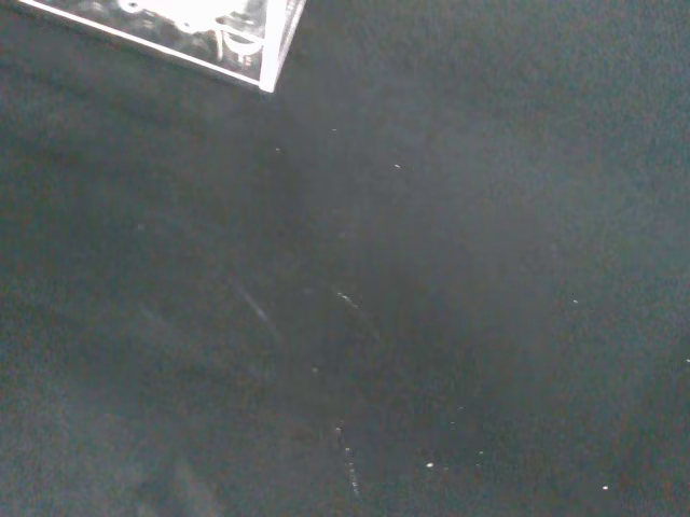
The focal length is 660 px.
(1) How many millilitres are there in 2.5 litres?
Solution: There are 2500 millilitres in 2.5 litres.
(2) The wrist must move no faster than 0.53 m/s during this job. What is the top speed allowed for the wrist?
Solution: 0.53 m/s
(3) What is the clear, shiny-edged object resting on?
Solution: A dark, scuffed surface
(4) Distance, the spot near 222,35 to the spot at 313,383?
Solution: A string stretched from the spot near 222,35 to the spot at 313,383 would measure 148 mm.
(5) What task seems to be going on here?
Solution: It isn't clear, as no action can be seen in the photo.
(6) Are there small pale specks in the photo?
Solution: Yes, there are several small pale specks.
